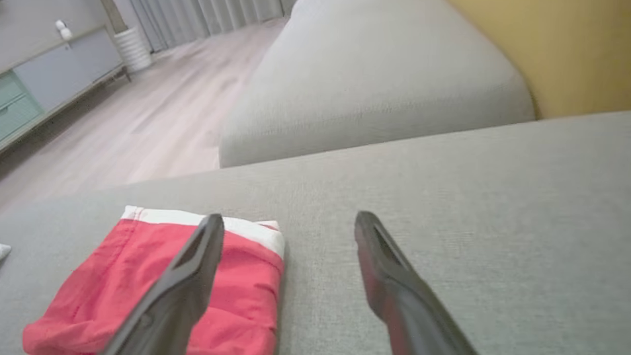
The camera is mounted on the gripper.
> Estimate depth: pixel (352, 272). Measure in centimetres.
24.5
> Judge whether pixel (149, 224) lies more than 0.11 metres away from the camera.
Yes
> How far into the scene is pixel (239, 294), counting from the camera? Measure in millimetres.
211
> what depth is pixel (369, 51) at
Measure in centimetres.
71.2
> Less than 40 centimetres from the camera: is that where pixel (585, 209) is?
Yes
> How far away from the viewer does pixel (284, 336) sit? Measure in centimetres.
21.4
